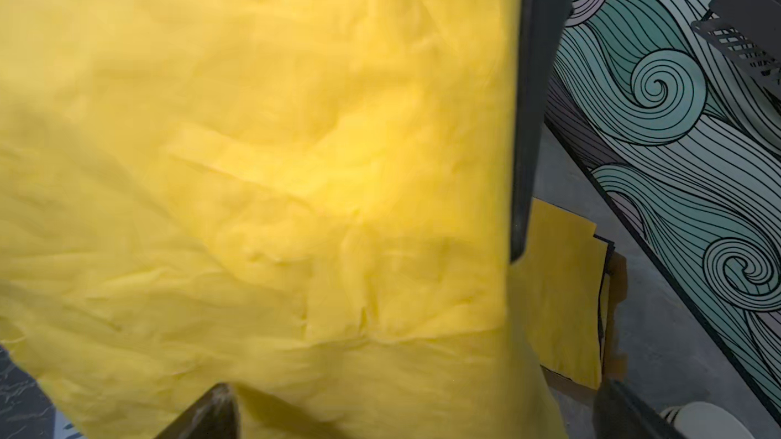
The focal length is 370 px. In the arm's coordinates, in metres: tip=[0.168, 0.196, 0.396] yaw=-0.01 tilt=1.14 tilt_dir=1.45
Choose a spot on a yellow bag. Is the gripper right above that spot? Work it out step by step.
Yellow bag: pixel (193, 68)
Where the gripper would land: (408, 404)
Offset right in the picture ≈ -0.050 m
Offset up in the picture ≈ 0.036 m
Picture right, in the arm's axes = (cos(yaw), sin(yaw)) = (cos(-0.01), sin(-0.01)) = (1.000, -0.010)
Picture up, in the arm's axes = (-sin(yaw), cos(yaw)) = (0.010, 1.000)
Move = offset right × picture right + offset up × picture up = -0.050 × (1.000, -0.010) + 0.036 × (0.010, 1.000) = (-0.050, 0.036) m
Target = tip + move = (0.168, 0.196) + (-0.050, 0.036) = (0.118, 0.232) m
Distance to move = √((-0.050)² + 0.036²) = 0.062 m
Lined up (within 0.02 m)? 0.062 ≥ 0.02, so no
